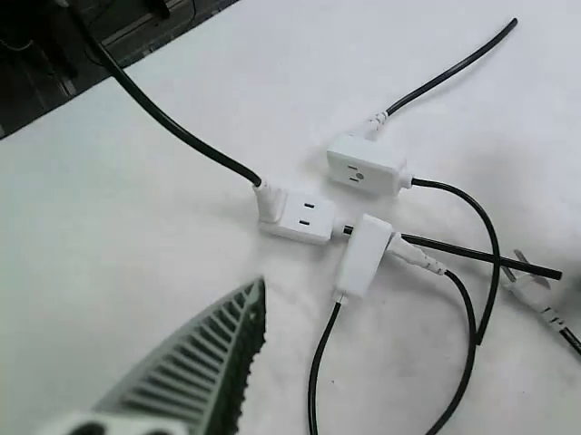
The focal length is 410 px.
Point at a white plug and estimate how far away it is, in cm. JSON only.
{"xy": [300, 217], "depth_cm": 25.6}
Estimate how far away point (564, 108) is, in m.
0.266
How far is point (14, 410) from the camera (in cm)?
26.0
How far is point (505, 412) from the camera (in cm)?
24.0
